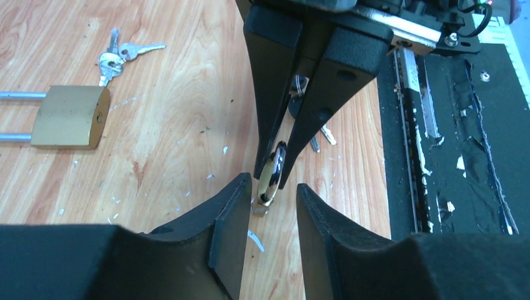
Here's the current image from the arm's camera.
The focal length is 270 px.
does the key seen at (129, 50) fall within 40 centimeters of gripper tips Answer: Yes
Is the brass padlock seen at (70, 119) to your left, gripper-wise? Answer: Yes
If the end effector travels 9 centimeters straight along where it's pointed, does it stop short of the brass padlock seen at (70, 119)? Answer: No
